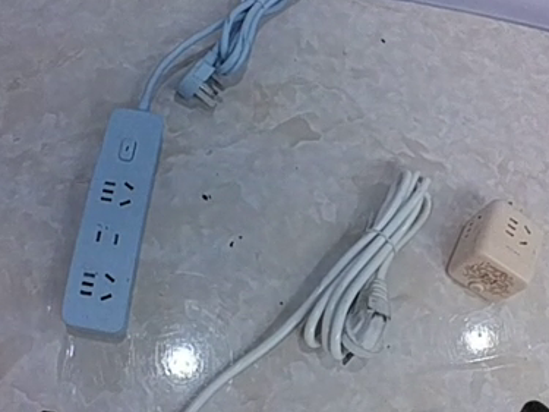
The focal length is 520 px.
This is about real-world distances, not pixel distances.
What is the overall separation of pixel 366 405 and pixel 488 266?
139mm

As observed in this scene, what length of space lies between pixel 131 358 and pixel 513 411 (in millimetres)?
303

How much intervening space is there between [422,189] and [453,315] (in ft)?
0.349

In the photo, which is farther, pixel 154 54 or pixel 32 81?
pixel 154 54

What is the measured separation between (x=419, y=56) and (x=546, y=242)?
0.232 meters

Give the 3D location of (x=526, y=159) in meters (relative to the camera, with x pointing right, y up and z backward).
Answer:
(0.259, 0.047, -0.488)

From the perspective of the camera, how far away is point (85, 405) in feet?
1.056

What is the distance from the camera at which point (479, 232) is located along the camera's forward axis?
0.380 metres

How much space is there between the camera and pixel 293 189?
42.2 cm

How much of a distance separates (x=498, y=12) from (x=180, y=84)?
1.397 feet

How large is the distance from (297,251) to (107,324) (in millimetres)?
155

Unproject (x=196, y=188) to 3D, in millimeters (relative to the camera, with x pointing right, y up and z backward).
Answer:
(-61, 14, -406)

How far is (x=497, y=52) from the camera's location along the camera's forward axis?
549 mm

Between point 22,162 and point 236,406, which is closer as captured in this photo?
point 236,406

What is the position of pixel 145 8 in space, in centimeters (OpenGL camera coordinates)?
(-12.8, 19.5, -47.6)

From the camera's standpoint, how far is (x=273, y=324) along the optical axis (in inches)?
14.62

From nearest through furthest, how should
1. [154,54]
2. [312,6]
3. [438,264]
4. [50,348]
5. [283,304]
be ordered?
[50,348] → [283,304] → [438,264] → [154,54] → [312,6]

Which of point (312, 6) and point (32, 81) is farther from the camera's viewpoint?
point (312, 6)

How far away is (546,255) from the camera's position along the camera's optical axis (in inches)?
17.44

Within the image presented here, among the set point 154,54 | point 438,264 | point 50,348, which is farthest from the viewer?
point 154,54

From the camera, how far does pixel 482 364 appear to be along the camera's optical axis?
38.6 cm

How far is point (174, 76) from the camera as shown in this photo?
17.58 inches

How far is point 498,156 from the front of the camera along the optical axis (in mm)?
481
